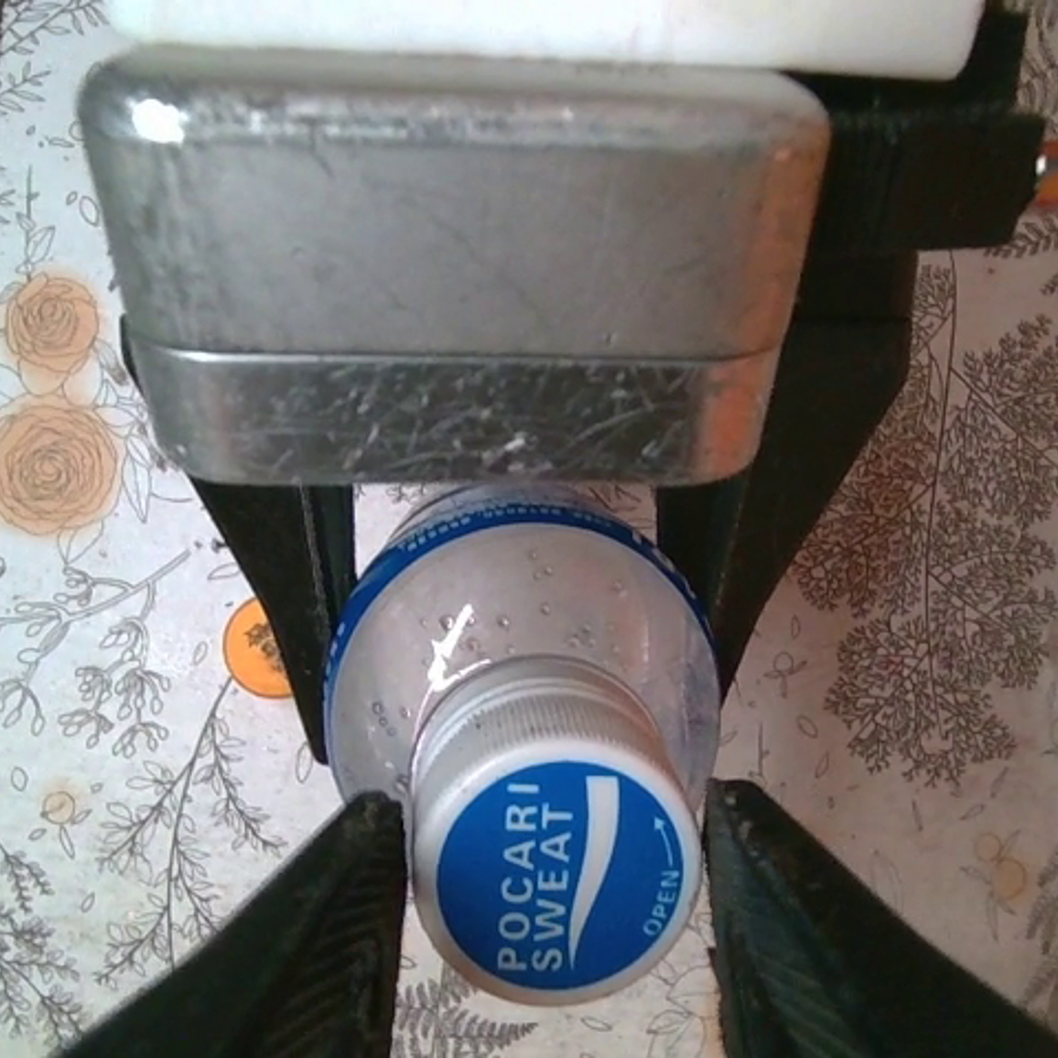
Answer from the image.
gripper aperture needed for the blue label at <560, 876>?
Probably around 0.026 meters.
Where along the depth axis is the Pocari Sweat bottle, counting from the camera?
Looks like 0.099 meters.
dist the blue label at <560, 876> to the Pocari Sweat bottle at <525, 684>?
I get 0.021 meters.
